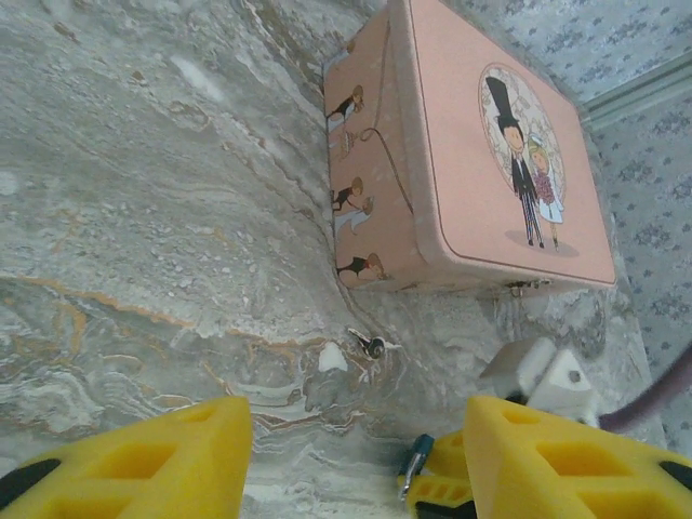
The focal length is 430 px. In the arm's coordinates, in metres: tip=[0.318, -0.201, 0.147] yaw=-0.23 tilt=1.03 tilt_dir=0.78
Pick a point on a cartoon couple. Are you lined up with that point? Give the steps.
Cartoon couple: at (536, 191)
Spot straight below the gripper: (162, 420)
Offset right in the image ≈ 0.201 m
Offset up in the image ≈ 0.150 m
Image right, in the arm's axes = (cos(yaw), sin(yaw)) = (cos(-0.23), sin(-0.23)) = (0.974, -0.228)
Image up, in the arm's axes = (-sin(yaw), cos(yaw)) = (0.228, 0.974)
Move = offset right × image right + offset up × image up = 0.201 × (0.974, -0.228) + 0.150 × (0.228, 0.974) = (0.230, 0.100) m
New position = tip + move = (0.318, -0.201) + (0.230, 0.100) = (0.548, -0.101) m
Distance to move = √(0.230² + 0.100²) = 0.251 m
Lined up (within 0.02 m)? 0.251 ≥ 0.02, so no
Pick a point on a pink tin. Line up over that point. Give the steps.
Pink tin: at (460, 170)
Spot straight below the gripper: (162, 420)
Offset right in the image ≈ 0.111 m
Offset up in the image ≈ 0.131 m
Image right, in the arm's axes = (cos(yaw), sin(yaw)) = (cos(-0.23), sin(-0.23)) = (0.974, -0.228)
Image up, in the arm's axes = (-sin(yaw), cos(yaw)) = (0.228, 0.974)
Move = offset right × image right + offset up × image up = 0.111 × (0.974, -0.228) + 0.131 × (0.228, 0.974) = (0.138, 0.102) m
New position = tip + move = (0.318, -0.201) + (0.138, 0.102) = (0.456, -0.099) m
Distance to move = √(0.138² + 0.102²) = 0.172 m
Lined up to begin with (within 0.02 m)? 0.172 ≥ 0.02, so no
